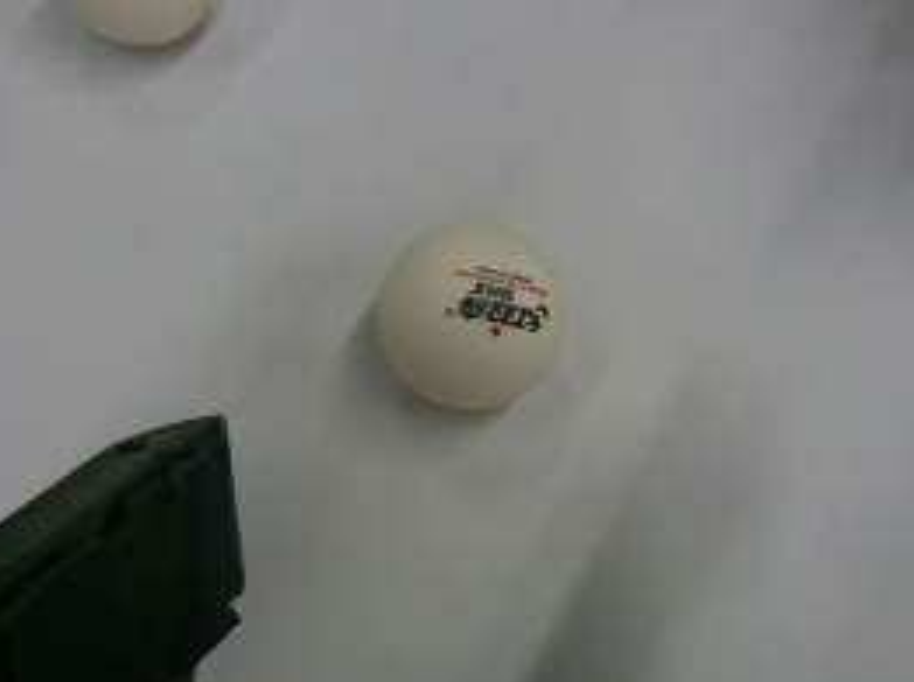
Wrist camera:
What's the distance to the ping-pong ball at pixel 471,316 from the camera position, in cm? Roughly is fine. 15 cm
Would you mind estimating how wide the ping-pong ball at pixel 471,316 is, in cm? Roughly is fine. 4 cm
